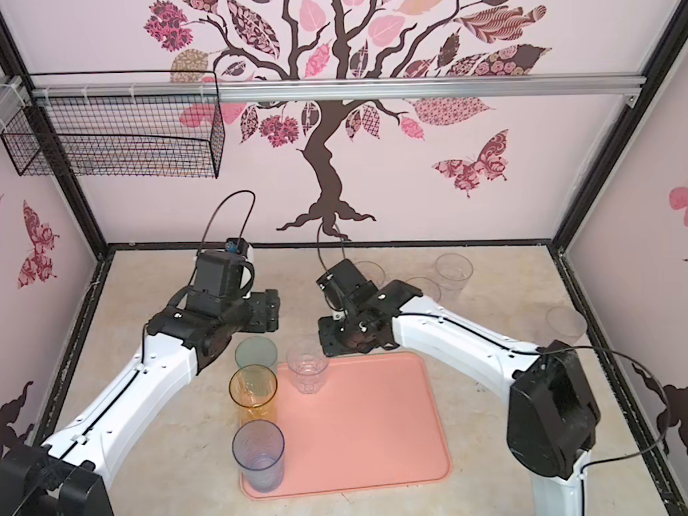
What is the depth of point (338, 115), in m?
1.016
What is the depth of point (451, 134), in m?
1.056
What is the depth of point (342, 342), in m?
0.812
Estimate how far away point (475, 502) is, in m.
0.847
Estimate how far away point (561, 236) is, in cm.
123.8
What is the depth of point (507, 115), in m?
1.028
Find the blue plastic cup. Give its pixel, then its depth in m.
(259, 444), 0.803 m
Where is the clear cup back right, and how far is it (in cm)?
(450, 273), 112.7 cm
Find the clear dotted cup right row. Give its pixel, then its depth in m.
(567, 323), 1.007 m
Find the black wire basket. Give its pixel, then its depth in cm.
(69, 125), 96.1 cm
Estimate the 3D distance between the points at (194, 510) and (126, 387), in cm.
44.6
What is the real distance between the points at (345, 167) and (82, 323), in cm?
72.1
